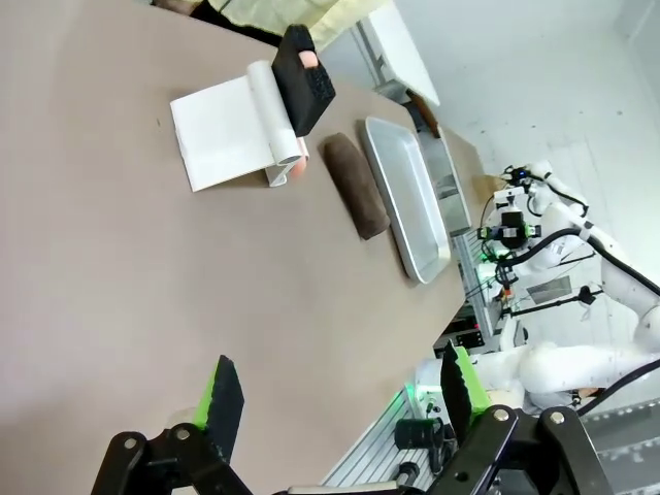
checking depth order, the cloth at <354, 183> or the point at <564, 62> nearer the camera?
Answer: cloth at <354, 183>
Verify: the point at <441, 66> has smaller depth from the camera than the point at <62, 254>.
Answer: No.
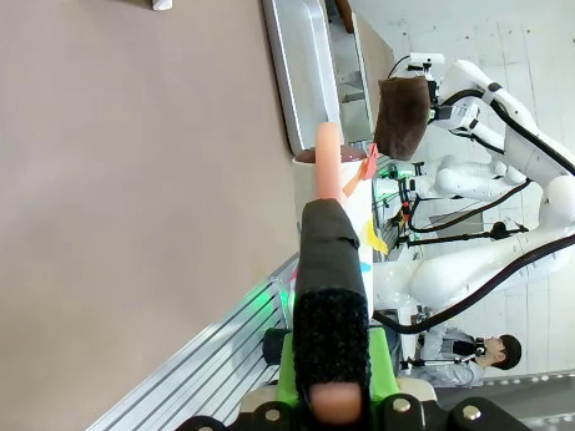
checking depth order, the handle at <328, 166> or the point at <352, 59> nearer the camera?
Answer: handle at <328, 166>
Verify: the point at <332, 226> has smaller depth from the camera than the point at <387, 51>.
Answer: Yes.
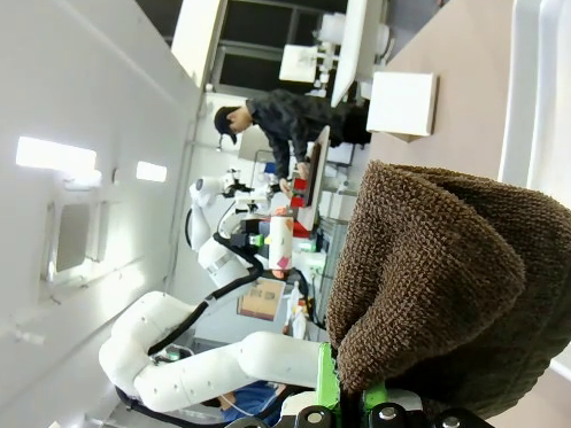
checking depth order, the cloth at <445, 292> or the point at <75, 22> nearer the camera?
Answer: cloth at <445, 292>
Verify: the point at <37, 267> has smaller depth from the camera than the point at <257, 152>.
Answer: Yes.
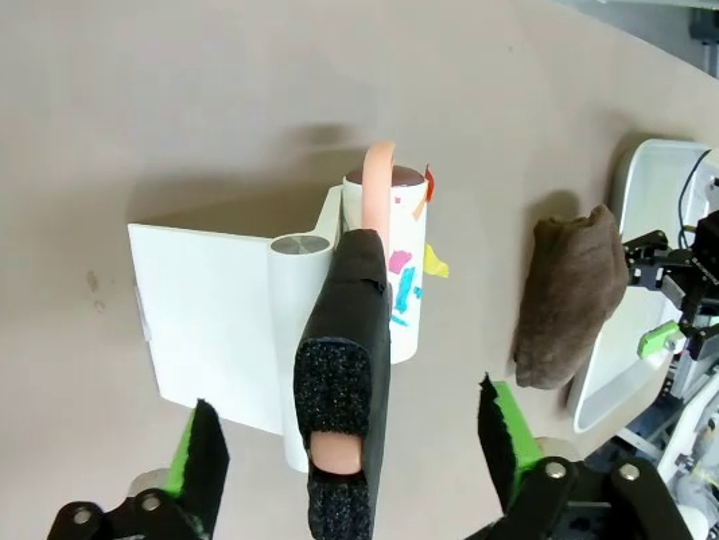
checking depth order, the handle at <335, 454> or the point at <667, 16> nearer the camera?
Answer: handle at <335, 454>
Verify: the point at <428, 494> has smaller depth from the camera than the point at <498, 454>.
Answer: No.
